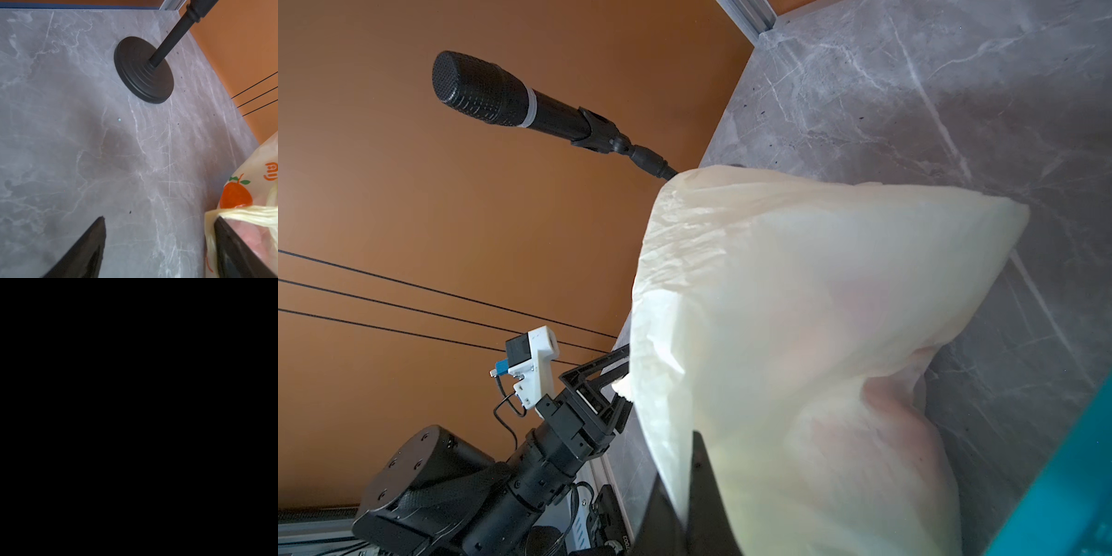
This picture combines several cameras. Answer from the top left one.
### The black microphone stand @ [142, 72]: how do the jaws need to move on all three axes to get there?
2.8 cm left, 6.2 cm up, 20.1 cm forward.

